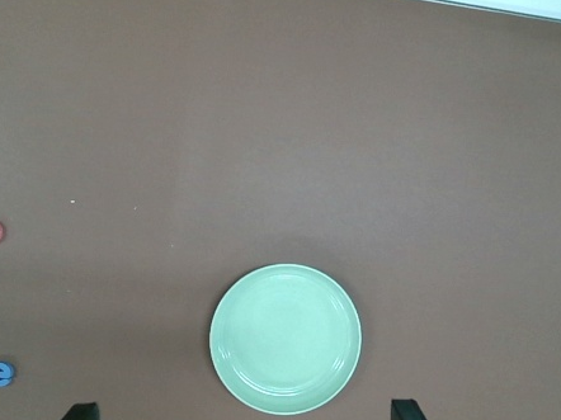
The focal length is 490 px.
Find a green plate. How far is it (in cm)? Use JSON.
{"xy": [287, 338], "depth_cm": 66.2}
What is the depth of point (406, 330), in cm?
67.5
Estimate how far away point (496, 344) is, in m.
0.683
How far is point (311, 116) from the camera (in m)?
0.664
